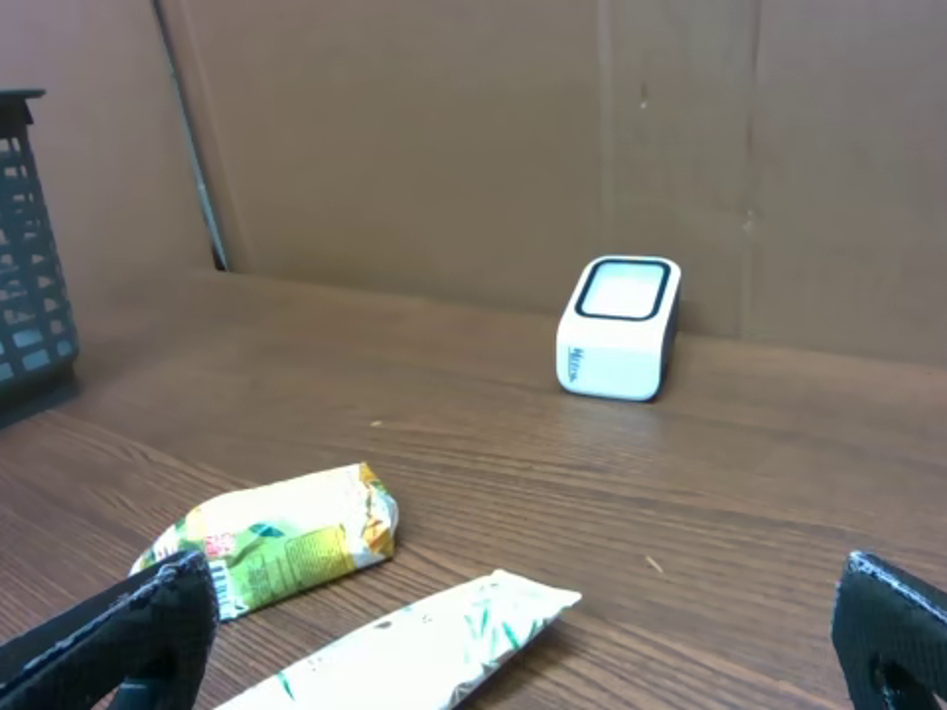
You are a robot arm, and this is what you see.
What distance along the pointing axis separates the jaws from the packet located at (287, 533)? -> Still 20.1 cm.
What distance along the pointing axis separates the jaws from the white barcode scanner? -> Still 40.9 cm.
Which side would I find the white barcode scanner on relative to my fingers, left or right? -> Right, as far as I can tell.
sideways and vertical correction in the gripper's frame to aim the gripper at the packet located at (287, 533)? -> Move the gripper 12.8 cm left and 16.2 cm down.
